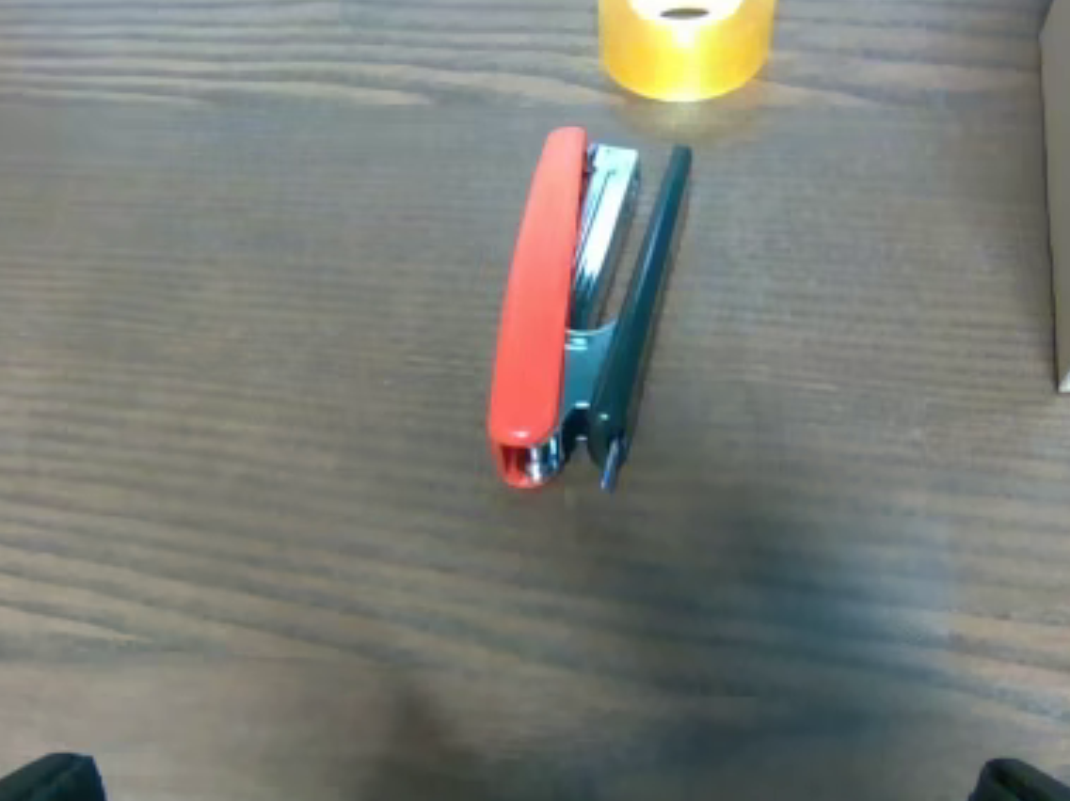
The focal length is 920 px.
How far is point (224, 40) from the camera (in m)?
0.31
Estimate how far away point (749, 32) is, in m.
0.26
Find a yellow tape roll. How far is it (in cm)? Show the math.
Pixel: (684, 21)
Opposite edges: (599, 38), (769, 38)
Size in pixels = 769 - 599 = 170 px
Actual size ≈ 5.0 cm
Distance from the camera = focal length × actual size / size in pixels = 920 × 5.0 / 170 = 27.1 cm
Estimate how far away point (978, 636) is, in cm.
18.5
